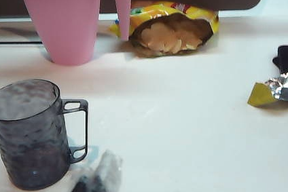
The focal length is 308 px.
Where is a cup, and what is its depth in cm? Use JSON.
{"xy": [30, 133], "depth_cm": 30.6}
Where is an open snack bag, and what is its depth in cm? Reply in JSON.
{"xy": [170, 32], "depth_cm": 61.5}
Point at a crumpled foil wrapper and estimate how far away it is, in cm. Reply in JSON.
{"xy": [282, 89], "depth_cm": 42.5}
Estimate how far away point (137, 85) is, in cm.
51.1
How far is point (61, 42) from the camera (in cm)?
56.0
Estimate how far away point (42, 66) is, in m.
0.598
